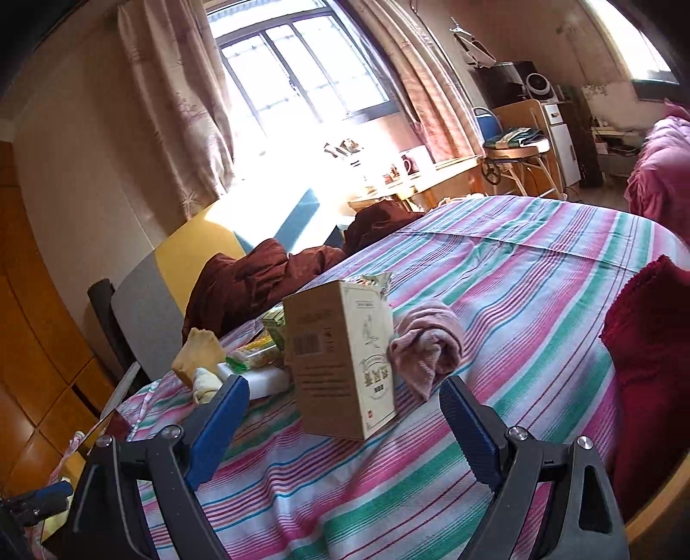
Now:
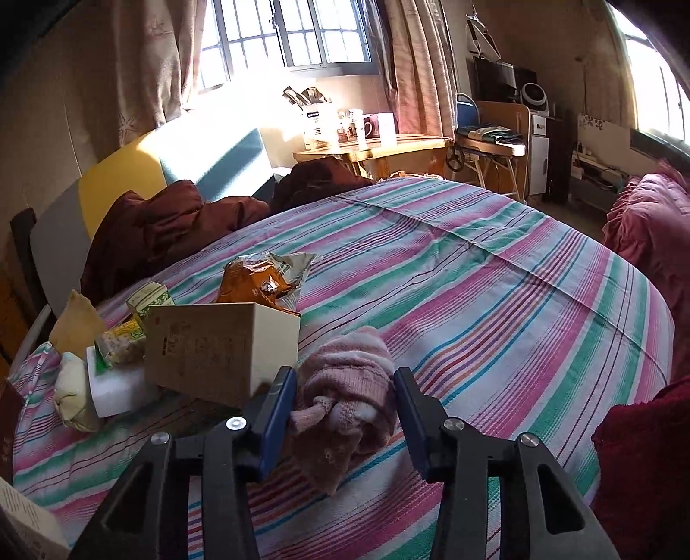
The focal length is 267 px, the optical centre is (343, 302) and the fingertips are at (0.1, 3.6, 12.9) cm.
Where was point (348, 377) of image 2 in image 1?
[428, 318]
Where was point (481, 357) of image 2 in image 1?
[514, 309]
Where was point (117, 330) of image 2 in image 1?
[248, 346]
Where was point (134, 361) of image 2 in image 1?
[266, 365]
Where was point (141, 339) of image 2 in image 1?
[272, 347]
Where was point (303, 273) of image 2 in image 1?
[387, 285]
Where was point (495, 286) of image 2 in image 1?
[521, 265]
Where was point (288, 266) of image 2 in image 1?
[376, 282]
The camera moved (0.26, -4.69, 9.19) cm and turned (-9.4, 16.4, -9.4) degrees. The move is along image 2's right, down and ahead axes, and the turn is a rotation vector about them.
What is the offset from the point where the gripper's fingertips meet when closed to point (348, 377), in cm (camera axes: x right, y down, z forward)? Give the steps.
Same point in image 1: (428, 318)
Lens distortion: small
Without the rotation = (428, 318) rotated by (9.4, -16.4, 9.4) degrees = (349, 281)
Shift in y = 281 − 377 = -96 px
Pixels from centre = 281 − 302 = -21 px
Depth = (focal length × move down − pixels from centre × move ahead) / shift = (267 × (-4.69) − (-21) × 9.19) / (-96) = (-1252.23 − (-192.99)) / (-96) = -1059.24 / (-96) = 11.0 cm
Right of the camera = (x − centre x) × depth / focal length = (348 − 343) × 11.0 / 267 = 0.2 cm
Down from the camera = (y − centre y) × depth / focal length = (377 − 302) × 11.0 / 267 = 3.1 cm
Offset = (right, down, depth) − fingertips = (0.2, 3.1, 11.0) − (0.1, 3.6, 12.9) = (0.1, -0.5, -1.9) cm
Between the fingers? yes
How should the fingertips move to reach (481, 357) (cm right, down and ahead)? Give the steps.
Same point in image 1: (514, 309)
Lens distortion: significant, but it mostly cancels in the depth
Without the rotation = (514, 309) rotated by (9.4, -16.4, 9.4) degrees = (422, 286)
Shift in y = 286 − 357 = -71 px
Pixels from centre = 286 − 302 = -16 px
Depth = (focal length × move down − pixels from centre × move ahead) / shift = (267 × (-4.69) − (-16) × 9.19) / (-71) = (-1252.23 − (-147.04)) / (-71) = -1105.19 / (-71) = 15.6 cm
Right of the camera ≈ 9.1 cm
Down from the camera ≈ 3.6 cm
Offset = (right, down, depth) − fingertips = (9.1, 3.6, 15.6) − (0.1, 3.6, 12.9) = (9.0, 0.0, 2.7) cm
Between the fingers? no
